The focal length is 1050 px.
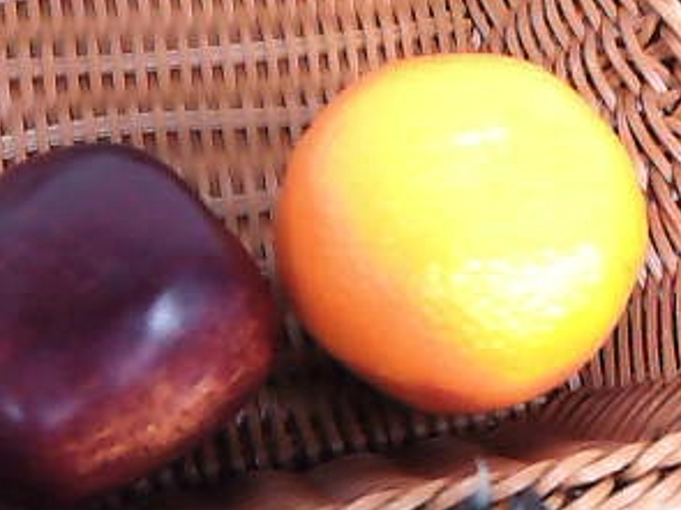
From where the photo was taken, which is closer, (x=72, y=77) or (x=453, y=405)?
(x=453, y=405)

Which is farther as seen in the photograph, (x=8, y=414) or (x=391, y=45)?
(x=391, y=45)

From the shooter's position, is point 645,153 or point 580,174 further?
point 645,153

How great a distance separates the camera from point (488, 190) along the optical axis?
197 millimetres

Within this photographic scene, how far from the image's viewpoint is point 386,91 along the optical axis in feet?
0.693

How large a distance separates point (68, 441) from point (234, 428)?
5.6 cm

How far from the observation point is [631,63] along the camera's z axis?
0.240m

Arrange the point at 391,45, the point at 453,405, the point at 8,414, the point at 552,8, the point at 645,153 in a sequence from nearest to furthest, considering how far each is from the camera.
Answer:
the point at 8,414
the point at 453,405
the point at 645,153
the point at 552,8
the point at 391,45

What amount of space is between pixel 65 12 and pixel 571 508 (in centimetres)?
18.3

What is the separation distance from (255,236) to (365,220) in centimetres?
6.5

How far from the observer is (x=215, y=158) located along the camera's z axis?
0.266 m

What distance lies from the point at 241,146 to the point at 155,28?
0.128ft

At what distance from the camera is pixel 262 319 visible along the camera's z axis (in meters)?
0.200

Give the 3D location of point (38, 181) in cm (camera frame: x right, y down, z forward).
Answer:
(-5.2, -1.3, 19.5)

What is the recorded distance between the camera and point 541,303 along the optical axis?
0.193 meters

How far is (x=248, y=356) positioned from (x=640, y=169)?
10.2 cm

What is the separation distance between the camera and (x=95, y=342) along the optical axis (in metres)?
0.182

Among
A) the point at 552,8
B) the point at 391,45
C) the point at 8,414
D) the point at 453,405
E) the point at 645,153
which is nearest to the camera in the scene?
the point at 8,414

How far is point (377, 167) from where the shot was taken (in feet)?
0.660

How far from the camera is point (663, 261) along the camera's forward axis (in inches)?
8.96

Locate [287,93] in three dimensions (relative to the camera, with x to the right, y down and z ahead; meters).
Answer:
(-0.013, -0.041, 0.276)

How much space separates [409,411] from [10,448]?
89 millimetres

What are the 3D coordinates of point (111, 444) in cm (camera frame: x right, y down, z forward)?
(-3.8, 3.2, 18.5)
